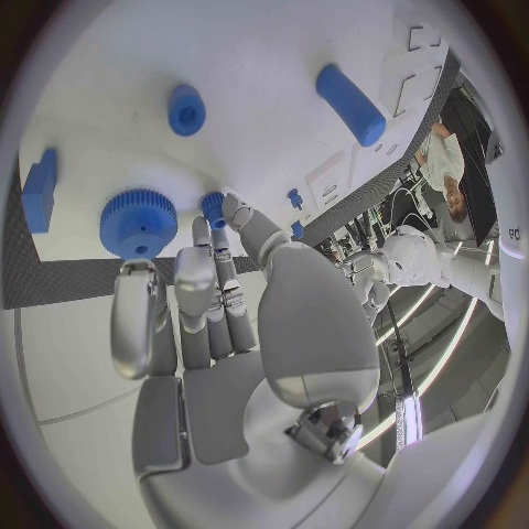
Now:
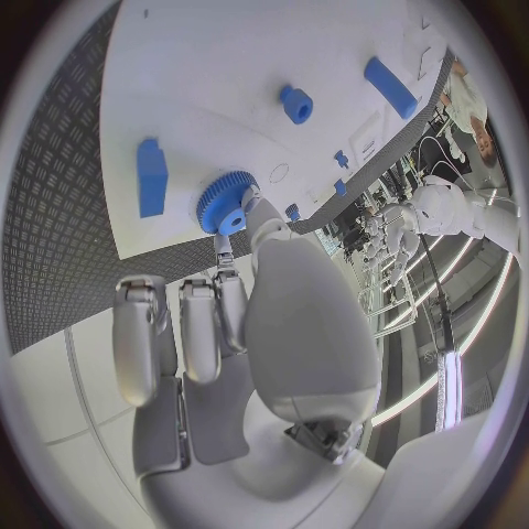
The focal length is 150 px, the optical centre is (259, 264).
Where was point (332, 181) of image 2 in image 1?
[288, 221]
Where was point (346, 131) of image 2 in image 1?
[301, 167]
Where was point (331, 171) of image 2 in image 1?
[283, 210]
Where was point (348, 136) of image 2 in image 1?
[304, 173]
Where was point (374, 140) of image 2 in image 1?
[336, 184]
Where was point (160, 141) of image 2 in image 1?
[60, 151]
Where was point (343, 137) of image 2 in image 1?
[297, 174]
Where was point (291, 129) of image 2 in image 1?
[216, 151]
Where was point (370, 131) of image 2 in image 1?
[332, 173]
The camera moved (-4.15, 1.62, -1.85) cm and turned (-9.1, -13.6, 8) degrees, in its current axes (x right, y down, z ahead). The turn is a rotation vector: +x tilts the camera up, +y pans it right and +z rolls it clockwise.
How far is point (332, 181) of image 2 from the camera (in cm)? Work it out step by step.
In image 1: (288, 221)
Lens distortion: too large to triangulate
Depth by eye ≈ 23.8 cm
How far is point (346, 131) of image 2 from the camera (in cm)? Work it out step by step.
In image 1: (301, 167)
Lens distortion: too large to triangulate
Depth by eye ≈ 13.2 cm
